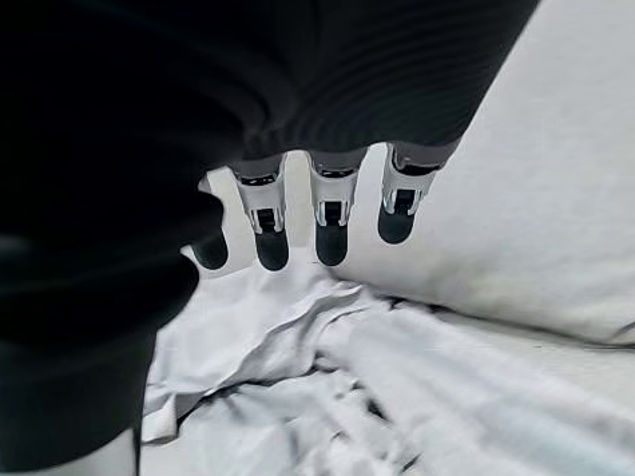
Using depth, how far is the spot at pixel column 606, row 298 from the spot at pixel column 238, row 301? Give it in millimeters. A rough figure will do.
320 millimeters.
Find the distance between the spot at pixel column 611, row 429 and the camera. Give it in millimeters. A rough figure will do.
237 millimeters.
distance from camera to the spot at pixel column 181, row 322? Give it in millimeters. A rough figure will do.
458 millimeters.
